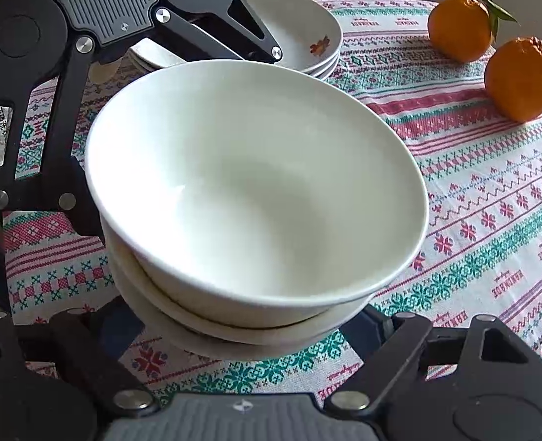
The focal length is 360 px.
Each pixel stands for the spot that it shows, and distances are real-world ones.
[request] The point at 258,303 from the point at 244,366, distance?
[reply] My estimate is 0.119 metres.
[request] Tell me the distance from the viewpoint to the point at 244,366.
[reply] Close to 0.180 metres.
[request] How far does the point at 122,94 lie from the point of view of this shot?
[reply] Roughly 0.104 metres from the viewpoint.
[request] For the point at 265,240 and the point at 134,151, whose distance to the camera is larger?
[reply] The point at 265,240 sits farther back.
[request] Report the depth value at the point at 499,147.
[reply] That's 0.299 metres.
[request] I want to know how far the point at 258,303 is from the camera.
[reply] The depth is 0.077 metres.
